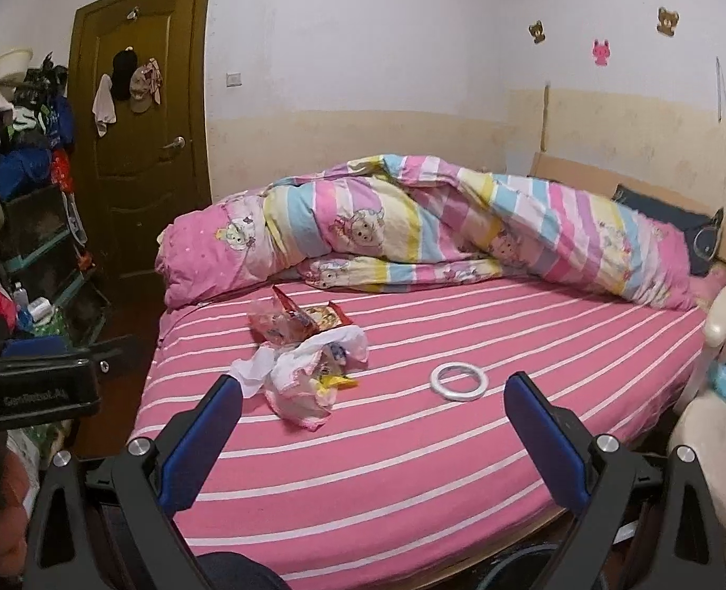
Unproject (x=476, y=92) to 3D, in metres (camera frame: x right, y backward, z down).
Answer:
(0.783, -1.851, -1.416)

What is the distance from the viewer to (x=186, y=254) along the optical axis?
0.780 m

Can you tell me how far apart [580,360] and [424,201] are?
562 mm

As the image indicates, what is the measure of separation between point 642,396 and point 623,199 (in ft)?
4.033

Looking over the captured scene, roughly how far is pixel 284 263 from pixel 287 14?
5.208 feet

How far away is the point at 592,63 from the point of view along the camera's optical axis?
46.31 inches

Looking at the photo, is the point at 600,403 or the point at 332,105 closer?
the point at 600,403

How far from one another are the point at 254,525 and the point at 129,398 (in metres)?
1.214

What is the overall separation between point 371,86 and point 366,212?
4.458 ft

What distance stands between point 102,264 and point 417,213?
1.935 metres

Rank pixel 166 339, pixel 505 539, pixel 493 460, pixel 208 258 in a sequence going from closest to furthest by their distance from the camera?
pixel 493 460
pixel 505 539
pixel 166 339
pixel 208 258

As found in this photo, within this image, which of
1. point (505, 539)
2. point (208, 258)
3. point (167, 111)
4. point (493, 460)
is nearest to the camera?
point (493, 460)

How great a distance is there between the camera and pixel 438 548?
338mm

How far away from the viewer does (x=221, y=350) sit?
24.31 inches

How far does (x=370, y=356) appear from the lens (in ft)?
2.030

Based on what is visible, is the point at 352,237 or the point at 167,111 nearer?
the point at 352,237

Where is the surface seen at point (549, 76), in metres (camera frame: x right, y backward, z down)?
(1.226, -1.518, -1.443)

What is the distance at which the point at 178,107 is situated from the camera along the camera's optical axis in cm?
133.7

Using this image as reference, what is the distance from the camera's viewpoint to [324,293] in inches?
32.72

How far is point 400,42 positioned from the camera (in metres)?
1.562

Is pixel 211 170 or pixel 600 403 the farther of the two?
pixel 211 170

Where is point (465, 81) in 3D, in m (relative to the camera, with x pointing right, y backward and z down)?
(0.689, -1.795, -1.457)

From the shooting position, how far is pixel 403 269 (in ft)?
2.723
